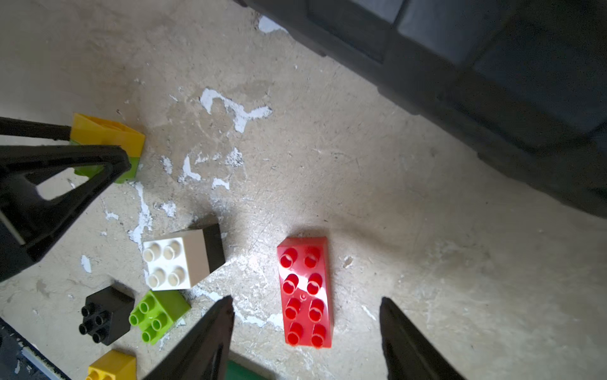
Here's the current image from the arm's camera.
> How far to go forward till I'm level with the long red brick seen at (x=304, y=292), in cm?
3.5
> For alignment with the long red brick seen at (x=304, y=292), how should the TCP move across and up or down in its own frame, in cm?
right: 0.1; down: 3.2
